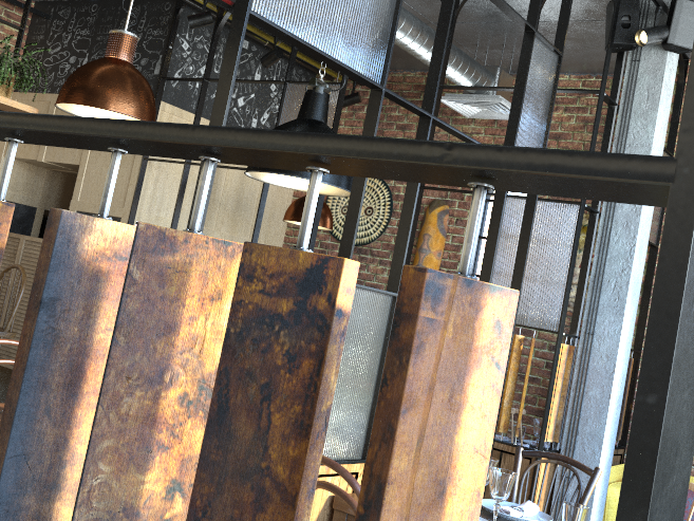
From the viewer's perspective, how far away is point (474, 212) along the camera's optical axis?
15.8 inches

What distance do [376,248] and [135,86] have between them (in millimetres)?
4351

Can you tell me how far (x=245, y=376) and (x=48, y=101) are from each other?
729 centimetres

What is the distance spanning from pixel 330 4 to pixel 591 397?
2.82 m

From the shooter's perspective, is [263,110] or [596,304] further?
[263,110]

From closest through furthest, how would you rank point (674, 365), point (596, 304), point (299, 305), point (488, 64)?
point (674, 365)
point (299, 305)
point (596, 304)
point (488, 64)

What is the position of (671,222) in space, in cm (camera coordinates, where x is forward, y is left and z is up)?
(33, -12, 1)

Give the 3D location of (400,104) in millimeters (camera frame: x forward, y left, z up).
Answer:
(3266, -189, 553)

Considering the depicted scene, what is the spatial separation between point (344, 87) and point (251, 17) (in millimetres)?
3177

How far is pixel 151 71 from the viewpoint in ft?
21.8

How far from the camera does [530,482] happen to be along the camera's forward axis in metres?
4.67

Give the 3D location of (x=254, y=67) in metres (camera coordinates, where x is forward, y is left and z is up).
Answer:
(7.40, 0.75, 1.56)

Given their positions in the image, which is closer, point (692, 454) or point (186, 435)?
point (692, 454)

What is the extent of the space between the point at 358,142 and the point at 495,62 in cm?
670

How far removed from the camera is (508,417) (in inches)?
190

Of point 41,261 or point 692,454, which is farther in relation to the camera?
point 41,261

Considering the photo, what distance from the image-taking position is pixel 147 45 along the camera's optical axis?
22.1 feet

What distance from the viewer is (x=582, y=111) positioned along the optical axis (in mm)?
6682

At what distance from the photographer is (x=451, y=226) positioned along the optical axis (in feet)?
23.4

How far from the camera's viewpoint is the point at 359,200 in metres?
3.09

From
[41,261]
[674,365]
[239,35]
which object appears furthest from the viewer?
[239,35]

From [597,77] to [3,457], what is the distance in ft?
21.7

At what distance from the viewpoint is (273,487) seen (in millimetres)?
433
